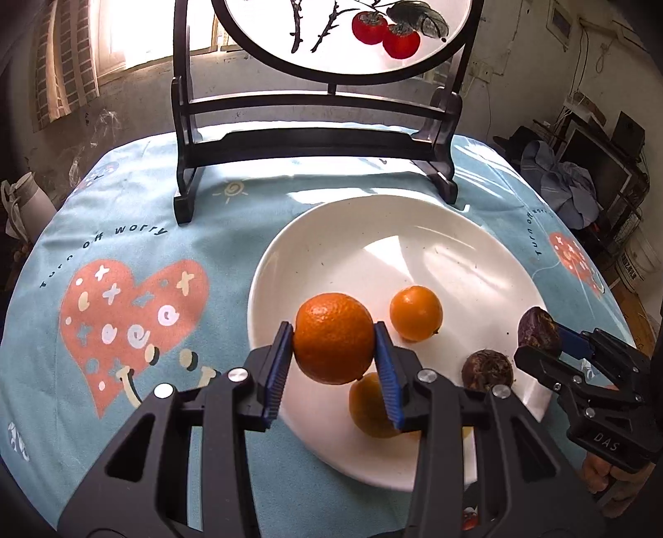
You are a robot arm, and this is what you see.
How far does the camera sit from pixel column 265, row 454? (in millimeters) Answer in JSON.
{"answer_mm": 118}
What's the depth of pixel column 144, row 283 in this frame? (in millimeters) Answer in JSON.
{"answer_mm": 173}
Does pixel column 318, row 330 or pixel column 203, row 247 sit farther from the camera? Answer in JSON.
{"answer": "pixel column 203, row 247"}
Tell me the distance from the camera to pixel column 127, row 209. (in millimeters) Answer in JSON.
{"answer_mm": 231}
what is distance between pixel column 132, row 350 and pixel column 318, row 330
(in millimeters) Answer in JSON.
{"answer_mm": 149}
Looking at this photo, would you say pixel column 132, row 350 is nearer to the camera than pixel column 248, row 268? Answer in JSON.
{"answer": true}
